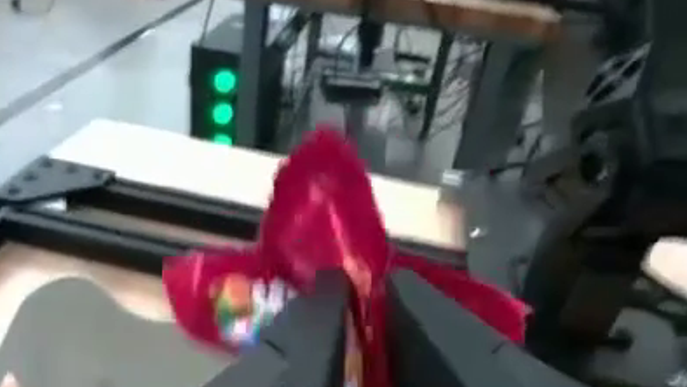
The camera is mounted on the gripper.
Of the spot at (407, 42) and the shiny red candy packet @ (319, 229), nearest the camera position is the shiny red candy packet @ (319, 229).
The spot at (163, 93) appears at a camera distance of 104.8 inches.
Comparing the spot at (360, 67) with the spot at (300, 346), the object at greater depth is the spot at (360, 67).
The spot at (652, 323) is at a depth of 13.8 inches.
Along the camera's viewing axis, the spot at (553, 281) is 12.8 inches out.
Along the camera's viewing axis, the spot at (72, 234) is 14.0 inches out.
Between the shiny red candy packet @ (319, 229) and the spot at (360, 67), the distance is 95.5 inches.
